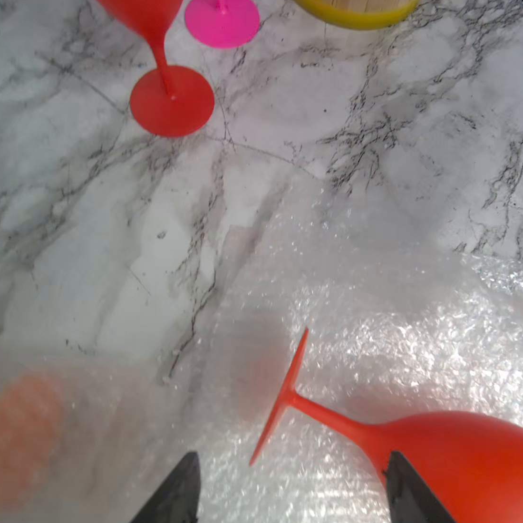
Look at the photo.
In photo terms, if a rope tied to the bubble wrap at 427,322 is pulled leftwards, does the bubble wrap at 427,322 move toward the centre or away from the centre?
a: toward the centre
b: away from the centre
a: toward the centre
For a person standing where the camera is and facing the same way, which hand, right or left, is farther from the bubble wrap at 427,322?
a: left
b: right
a: left
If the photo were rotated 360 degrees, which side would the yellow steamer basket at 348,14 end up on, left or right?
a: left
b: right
b: right
